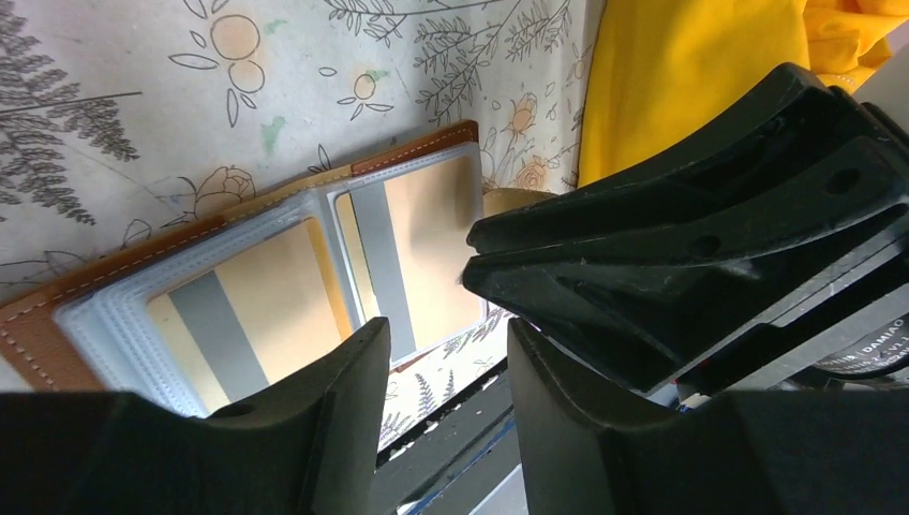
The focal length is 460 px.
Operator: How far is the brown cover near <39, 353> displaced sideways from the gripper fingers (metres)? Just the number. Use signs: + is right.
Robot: -0.10
